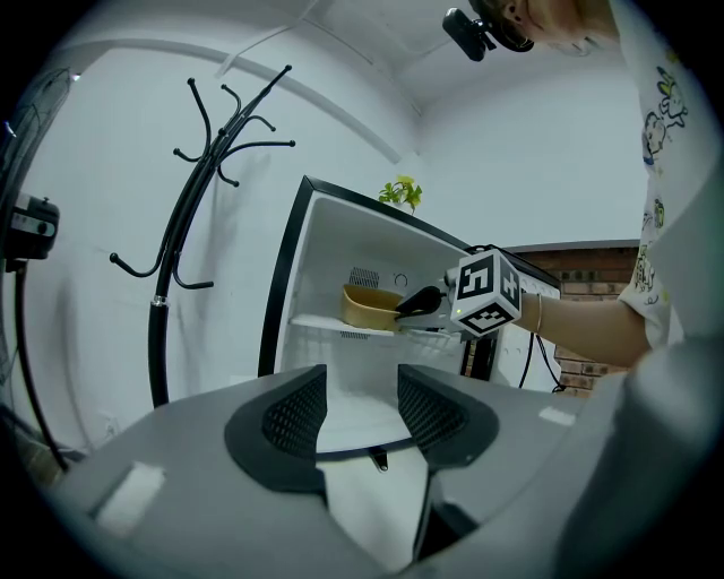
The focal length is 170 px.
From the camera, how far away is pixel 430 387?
2.55 inches

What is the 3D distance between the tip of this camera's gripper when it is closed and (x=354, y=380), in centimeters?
40.2

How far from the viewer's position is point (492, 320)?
17.6 centimetres

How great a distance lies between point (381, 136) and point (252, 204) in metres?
0.948

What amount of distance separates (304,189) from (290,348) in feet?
1.187

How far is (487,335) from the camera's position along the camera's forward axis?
30.4 cm

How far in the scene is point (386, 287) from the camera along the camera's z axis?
19.86 inches

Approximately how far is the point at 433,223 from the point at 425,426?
1.110 meters

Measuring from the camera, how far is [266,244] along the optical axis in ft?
1.906

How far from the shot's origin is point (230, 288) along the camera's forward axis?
51.3 centimetres

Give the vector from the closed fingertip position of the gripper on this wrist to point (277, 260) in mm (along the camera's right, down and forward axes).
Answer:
(-122, -87, 101)

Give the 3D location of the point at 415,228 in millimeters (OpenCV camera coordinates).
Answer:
(96, -106, 302)

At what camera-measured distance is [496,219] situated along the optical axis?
27.30 inches

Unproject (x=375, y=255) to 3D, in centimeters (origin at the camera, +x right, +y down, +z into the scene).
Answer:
(3.0, -8.4, 45.7)

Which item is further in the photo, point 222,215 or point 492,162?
point 492,162

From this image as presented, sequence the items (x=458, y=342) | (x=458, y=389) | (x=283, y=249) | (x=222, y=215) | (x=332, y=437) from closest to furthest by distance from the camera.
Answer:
(x=458, y=389)
(x=283, y=249)
(x=332, y=437)
(x=458, y=342)
(x=222, y=215)

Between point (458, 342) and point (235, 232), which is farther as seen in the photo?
point (235, 232)

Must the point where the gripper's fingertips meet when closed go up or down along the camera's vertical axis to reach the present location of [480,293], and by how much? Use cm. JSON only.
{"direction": "up", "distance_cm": 4.5}

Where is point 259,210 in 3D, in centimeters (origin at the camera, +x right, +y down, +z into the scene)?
(-40.4, -29.0, 56.9)

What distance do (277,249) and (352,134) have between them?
0.837 metres

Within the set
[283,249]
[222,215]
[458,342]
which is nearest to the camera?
[283,249]

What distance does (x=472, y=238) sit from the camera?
2.584 ft

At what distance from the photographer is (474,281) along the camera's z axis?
7.34 inches

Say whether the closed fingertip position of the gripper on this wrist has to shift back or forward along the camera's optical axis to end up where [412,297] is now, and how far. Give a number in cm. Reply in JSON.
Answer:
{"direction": "forward", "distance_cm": 18.6}

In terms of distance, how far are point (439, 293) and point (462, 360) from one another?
0.198 metres

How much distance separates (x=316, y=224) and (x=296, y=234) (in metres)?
0.101

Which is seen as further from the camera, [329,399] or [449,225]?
[449,225]
